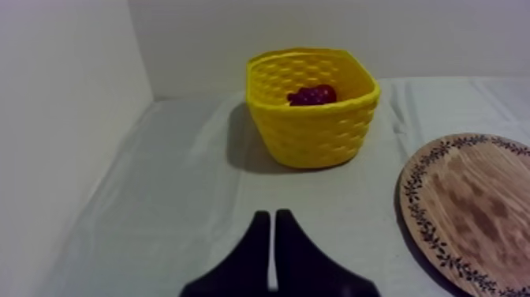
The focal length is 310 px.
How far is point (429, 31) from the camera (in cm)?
59.2
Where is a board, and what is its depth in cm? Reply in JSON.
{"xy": [473, 206], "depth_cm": 33.3}
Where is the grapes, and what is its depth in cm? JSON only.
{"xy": [312, 95], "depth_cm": 52.1}
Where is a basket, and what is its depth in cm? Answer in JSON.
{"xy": [315, 134], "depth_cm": 40.1}
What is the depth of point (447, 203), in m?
0.347
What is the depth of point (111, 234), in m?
0.395
